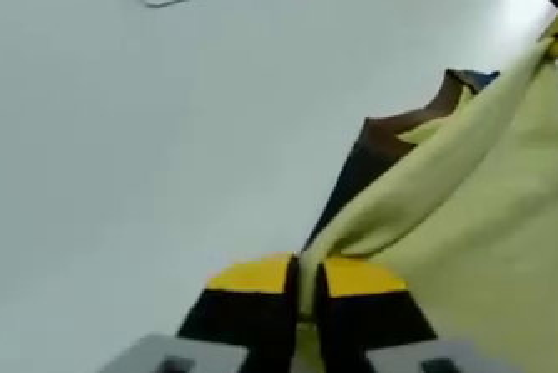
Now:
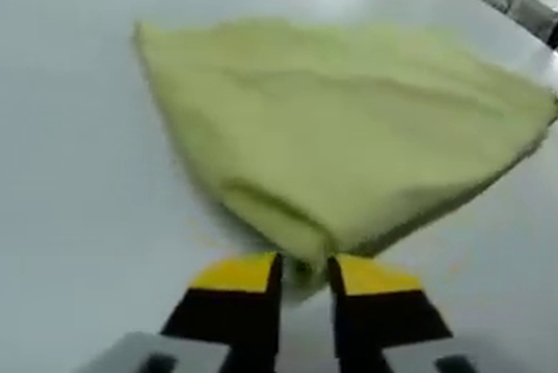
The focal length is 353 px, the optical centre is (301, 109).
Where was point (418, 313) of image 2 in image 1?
on the gripper
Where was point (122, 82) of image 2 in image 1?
hidden
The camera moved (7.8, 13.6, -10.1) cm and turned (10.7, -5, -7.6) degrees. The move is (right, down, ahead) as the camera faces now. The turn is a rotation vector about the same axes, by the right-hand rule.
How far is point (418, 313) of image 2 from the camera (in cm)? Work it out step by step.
Same point in image 1: it moves with the camera, so can't triangulate
Depth by eye ≈ 7.7 cm
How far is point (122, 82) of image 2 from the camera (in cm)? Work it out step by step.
Same point in image 1: hidden, so can't triangulate
Depth by eye ≈ 20.2 cm
